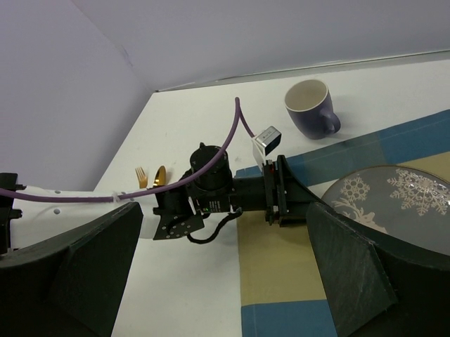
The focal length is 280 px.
How far is the plate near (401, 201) in front of your fingers, counting only the gripper's forward direction in cm?

~15.3cm.

How far is the dark mug handle in front of your fingers, counting only the gripper's forward direction in cm?

~28.5cm.

Determine if the plate is positioned left of the end effector.

No.

